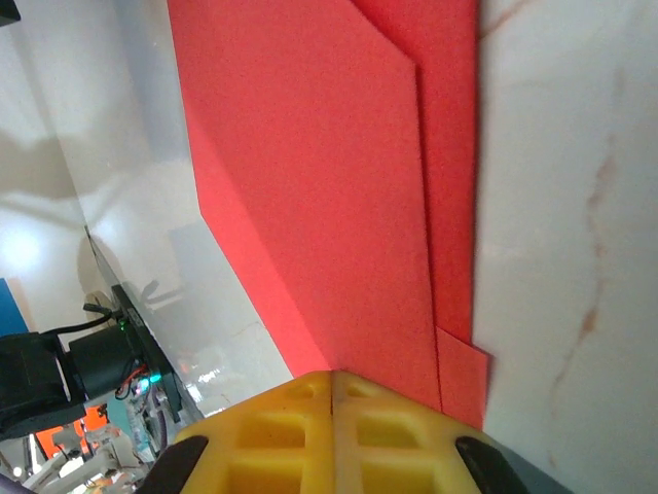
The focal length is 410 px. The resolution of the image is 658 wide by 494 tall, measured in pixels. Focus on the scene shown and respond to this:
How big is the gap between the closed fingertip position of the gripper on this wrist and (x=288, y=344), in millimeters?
25

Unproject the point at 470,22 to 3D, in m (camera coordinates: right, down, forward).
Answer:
(0.016, -0.025, 0.045)

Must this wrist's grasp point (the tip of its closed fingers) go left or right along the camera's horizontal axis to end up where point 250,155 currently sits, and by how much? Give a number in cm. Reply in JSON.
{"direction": "left", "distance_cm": 2.0}

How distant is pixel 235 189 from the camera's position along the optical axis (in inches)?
4.33

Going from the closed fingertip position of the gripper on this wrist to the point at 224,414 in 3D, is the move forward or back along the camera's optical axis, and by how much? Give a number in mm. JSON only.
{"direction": "back", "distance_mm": 23}

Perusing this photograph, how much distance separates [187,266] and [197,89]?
0.323 feet

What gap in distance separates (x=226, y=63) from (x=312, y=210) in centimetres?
4.1

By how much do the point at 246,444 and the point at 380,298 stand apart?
0.03 m

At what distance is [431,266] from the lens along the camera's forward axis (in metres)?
0.06

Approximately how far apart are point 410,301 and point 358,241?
0.01 metres

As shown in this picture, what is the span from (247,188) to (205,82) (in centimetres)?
3.0

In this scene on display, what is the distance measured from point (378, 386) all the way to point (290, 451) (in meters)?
0.03

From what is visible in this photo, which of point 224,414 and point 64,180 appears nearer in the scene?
point 224,414

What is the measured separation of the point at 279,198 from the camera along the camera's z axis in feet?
0.30

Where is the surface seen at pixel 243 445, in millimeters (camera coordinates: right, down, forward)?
(-14, 33, 66)

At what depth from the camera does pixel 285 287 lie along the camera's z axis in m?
0.10

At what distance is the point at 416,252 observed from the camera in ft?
0.20

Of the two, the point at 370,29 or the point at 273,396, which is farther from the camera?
the point at 273,396

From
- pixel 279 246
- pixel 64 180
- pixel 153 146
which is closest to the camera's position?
pixel 279 246

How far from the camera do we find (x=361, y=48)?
57 millimetres

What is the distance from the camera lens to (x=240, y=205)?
0.363 ft

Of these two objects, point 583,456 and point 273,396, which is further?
point 273,396

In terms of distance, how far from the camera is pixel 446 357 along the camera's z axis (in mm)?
65

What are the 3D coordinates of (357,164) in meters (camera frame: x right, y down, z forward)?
(0.005, -0.013, 0.065)

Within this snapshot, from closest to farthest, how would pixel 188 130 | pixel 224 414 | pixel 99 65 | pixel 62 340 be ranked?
pixel 224 414, pixel 188 130, pixel 99 65, pixel 62 340

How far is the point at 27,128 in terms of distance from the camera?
1.839 ft

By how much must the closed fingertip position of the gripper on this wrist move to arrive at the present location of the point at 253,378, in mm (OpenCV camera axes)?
(-30, 17, 63)
